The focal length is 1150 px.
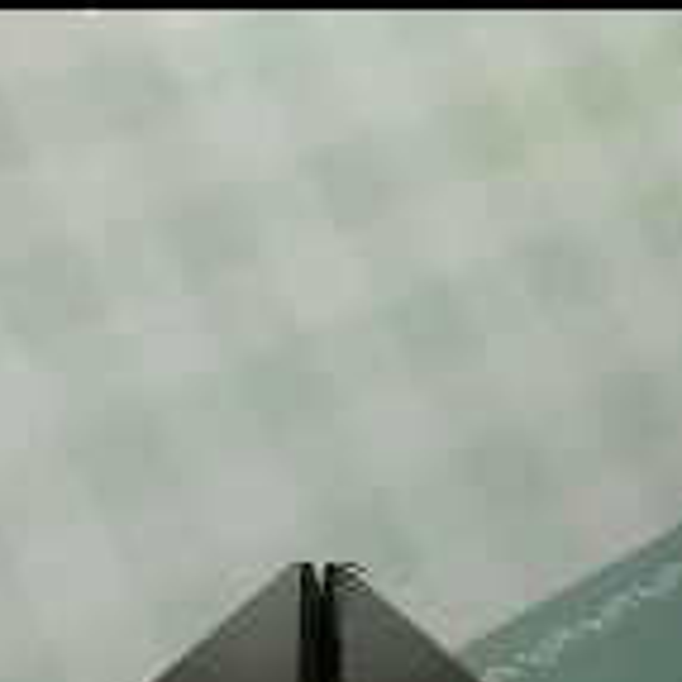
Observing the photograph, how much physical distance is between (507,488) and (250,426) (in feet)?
0.399

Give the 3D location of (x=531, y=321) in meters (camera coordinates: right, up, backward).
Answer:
(0.091, 0.009, -0.551)

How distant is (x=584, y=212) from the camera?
1.901 ft

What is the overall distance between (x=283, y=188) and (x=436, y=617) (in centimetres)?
20.7

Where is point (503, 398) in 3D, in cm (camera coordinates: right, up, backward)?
(7.5, -2.7, -53.3)

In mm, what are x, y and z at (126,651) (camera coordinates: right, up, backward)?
(-85, -123, -448)

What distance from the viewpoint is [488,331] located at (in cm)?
54.2

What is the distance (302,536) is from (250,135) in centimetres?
18.8

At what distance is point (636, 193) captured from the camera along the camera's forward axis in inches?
23.34

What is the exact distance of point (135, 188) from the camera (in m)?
0.515

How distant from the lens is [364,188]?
54.8 cm

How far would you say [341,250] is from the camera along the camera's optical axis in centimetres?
53.4

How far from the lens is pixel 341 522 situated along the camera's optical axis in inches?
19.34

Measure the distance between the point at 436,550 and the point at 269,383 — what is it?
104 mm

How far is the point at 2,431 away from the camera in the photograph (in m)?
0.463

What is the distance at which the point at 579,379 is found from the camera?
0.548 metres

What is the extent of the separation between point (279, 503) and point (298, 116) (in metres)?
0.186

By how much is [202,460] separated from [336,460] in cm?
5.9
